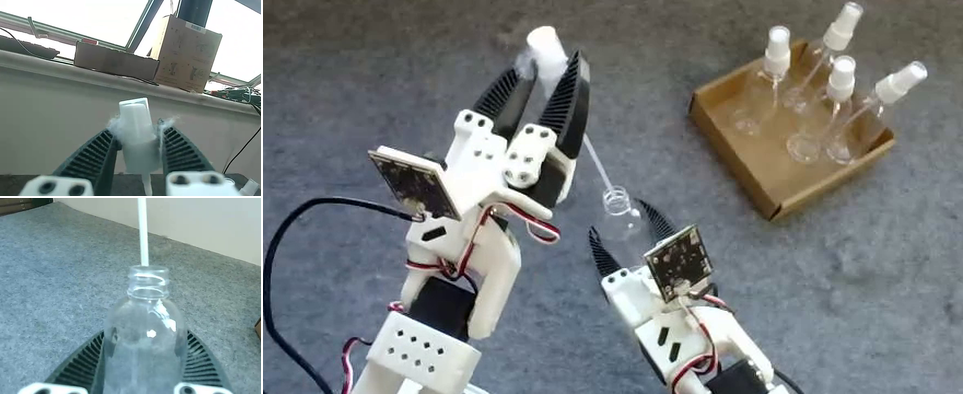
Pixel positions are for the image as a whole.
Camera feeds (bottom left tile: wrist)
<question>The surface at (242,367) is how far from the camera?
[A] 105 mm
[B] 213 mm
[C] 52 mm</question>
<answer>[B] 213 mm</answer>
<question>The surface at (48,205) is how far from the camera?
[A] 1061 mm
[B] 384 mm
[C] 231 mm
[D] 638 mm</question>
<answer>[D] 638 mm</answer>
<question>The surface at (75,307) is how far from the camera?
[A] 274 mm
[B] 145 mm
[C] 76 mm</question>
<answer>[A] 274 mm</answer>
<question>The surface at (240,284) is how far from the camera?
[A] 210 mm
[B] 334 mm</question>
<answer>[B] 334 mm</answer>
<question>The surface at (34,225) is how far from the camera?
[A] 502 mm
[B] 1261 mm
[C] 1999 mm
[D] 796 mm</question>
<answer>[A] 502 mm</answer>
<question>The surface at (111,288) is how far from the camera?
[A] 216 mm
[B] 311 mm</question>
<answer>[B] 311 mm</answer>
